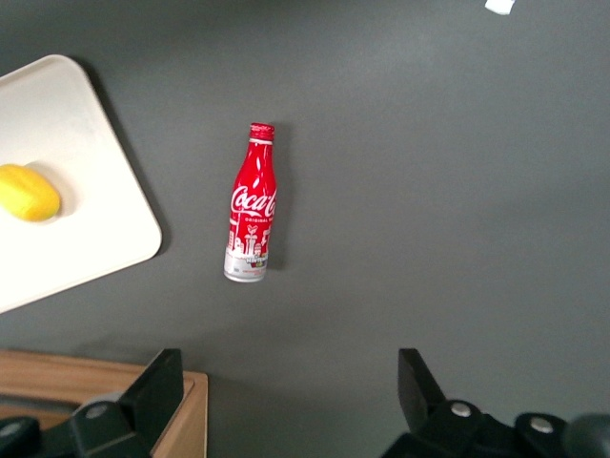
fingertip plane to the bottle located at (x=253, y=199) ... 0.271 m
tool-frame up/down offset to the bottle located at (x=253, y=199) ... 0.053 m up
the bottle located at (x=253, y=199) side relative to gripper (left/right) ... left
